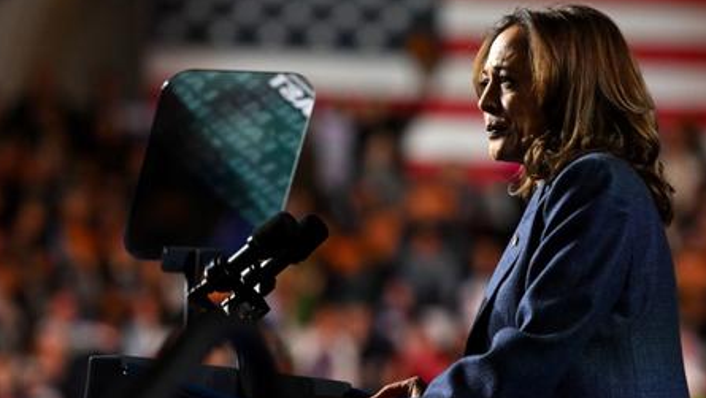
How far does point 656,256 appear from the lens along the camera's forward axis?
5808 millimetres

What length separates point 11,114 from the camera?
26859 mm

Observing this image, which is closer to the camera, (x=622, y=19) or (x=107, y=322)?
(x=107, y=322)

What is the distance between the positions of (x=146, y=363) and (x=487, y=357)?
56 cm

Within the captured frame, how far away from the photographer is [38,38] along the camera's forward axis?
35110mm

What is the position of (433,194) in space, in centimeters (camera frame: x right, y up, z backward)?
(53, 3, -2739)

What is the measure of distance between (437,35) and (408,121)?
1368 millimetres

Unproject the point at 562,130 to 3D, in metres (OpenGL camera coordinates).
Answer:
(0.30, 0.10, -5.90)

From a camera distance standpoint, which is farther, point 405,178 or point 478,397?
point 405,178

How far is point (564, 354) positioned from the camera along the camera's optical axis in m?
5.55

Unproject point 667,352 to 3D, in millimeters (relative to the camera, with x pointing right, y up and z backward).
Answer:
(442, -216, -5818)

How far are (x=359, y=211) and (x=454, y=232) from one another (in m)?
1.26

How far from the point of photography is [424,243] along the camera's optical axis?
24.5 metres

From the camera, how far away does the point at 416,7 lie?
114ft

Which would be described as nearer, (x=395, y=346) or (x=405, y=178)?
(x=395, y=346)

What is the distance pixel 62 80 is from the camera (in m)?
35.4

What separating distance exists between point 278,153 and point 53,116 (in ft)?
65.8

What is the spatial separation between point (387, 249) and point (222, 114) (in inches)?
713

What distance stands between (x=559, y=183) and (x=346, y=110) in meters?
25.6

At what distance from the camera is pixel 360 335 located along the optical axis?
21.9m

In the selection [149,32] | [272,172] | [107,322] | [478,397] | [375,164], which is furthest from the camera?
[149,32]

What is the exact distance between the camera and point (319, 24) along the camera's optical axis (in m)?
34.8

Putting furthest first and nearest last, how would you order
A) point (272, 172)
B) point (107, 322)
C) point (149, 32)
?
point (149, 32) → point (107, 322) → point (272, 172)
